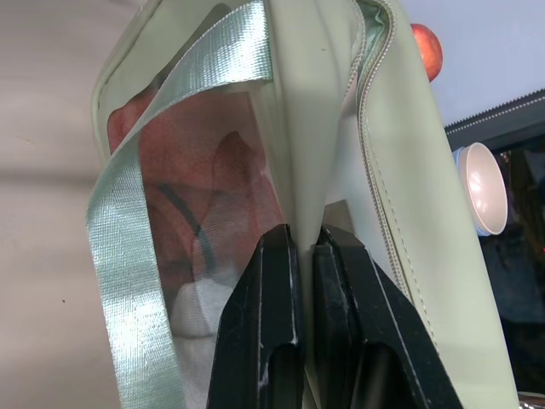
- At what distance from the camera does the zipper seen at (366, 146) appear?
- 11.6 centimeters
- What distance separates the surface at (164, 84) from the surface at (35, 169)?
- 12.5 centimeters
- Say the depth of the surface at (96, 204).
- 10.3 centimeters
- Which of these two is further from the camera: the surface at (200, 72), the surface at (222, 251)?
- The surface at (222, 251)
- I wonder if the surface at (35, 169) is further away from the camera than the surface at (164, 84). Yes or no?
- Yes
- Compute the depth of the surface at (214, 178) in camera coordinates.
- 13.6 centimeters
- What distance is the surface at (293, 141) from the camera at?
- 8.1 centimeters
